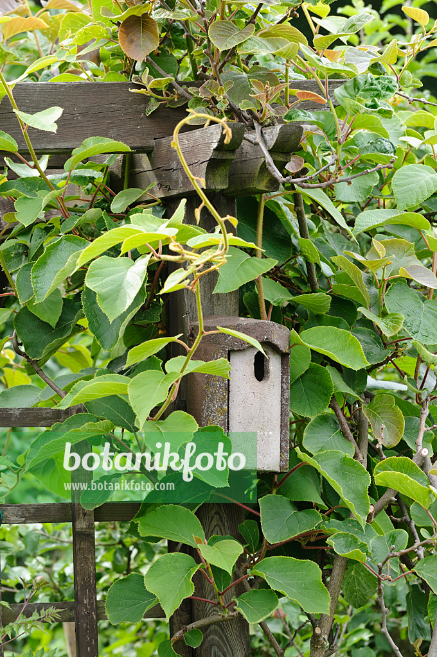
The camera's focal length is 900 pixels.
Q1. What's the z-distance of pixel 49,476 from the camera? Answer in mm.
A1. Approximately 2179 mm

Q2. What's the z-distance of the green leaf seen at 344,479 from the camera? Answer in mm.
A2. Approximately 2029 mm

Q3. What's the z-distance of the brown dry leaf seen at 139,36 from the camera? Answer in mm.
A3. Approximately 2096 mm

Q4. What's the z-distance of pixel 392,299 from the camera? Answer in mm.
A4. Approximately 2175 mm

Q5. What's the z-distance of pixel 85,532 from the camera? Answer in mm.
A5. Approximately 2224 mm

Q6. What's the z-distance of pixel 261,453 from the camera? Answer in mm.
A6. Approximately 2056 mm

